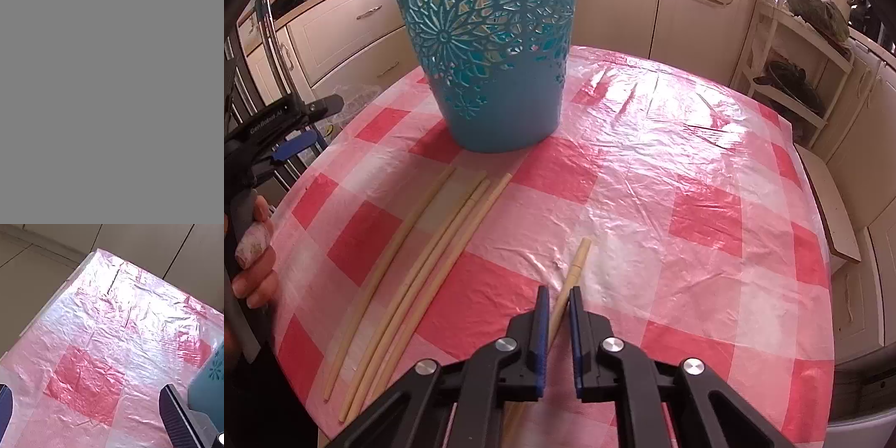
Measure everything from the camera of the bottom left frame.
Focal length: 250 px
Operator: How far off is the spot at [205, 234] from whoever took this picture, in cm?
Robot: ~98.8 centimeters
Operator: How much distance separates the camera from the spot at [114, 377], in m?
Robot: ~0.204 meters
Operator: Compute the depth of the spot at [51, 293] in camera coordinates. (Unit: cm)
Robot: ~97.2 centimeters
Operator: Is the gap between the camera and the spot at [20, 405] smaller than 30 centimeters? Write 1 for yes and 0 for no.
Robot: 1
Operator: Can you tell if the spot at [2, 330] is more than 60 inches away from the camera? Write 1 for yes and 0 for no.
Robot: 0
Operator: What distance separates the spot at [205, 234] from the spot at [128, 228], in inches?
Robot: ~13.5 inches
